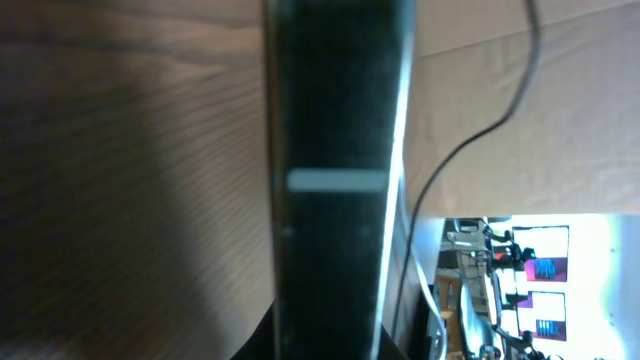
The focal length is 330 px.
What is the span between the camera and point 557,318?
2439 mm

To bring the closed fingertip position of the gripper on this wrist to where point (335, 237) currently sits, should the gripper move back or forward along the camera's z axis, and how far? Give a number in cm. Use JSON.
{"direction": "back", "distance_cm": 4.4}

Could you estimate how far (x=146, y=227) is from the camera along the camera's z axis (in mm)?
127

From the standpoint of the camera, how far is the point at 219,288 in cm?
15.7

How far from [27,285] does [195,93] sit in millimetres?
98

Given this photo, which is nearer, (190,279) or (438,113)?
(190,279)

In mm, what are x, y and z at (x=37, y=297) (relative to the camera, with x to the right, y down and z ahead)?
(-85, 35, 95)

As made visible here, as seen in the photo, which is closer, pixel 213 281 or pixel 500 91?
pixel 213 281

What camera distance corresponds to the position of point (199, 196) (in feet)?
0.50

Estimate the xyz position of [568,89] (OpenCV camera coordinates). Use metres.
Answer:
(0.486, -0.179, 0.636)

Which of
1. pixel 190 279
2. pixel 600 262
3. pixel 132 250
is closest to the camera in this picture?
pixel 132 250

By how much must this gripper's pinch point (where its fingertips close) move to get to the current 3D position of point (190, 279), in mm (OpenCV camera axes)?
(-57, 10, 48)

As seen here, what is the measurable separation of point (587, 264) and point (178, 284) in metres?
3.06

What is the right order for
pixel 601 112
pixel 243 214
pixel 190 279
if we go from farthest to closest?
pixel 601 112, pixel 243 214, pixel 190 279

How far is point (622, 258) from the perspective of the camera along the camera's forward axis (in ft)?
7.54

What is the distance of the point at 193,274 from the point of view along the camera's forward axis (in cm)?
14.5

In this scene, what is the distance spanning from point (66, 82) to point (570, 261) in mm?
3043

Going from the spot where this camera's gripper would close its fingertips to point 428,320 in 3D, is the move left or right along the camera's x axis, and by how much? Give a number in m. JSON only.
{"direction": "right", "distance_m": 0.151}

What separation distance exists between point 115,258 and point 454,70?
736 millimetres

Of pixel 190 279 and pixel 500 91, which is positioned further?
pixel 500 91

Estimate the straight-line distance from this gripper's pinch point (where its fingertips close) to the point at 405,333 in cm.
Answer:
37.3

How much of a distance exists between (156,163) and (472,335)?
1836 millimetres

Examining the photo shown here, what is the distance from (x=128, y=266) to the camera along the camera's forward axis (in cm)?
12.0

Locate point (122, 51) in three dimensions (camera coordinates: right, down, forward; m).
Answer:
(-0.078, -0.050, 0.125)

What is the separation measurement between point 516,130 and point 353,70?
0.79 m

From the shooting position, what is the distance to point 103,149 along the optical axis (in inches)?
4.55

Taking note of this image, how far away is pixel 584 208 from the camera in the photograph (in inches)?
28.07
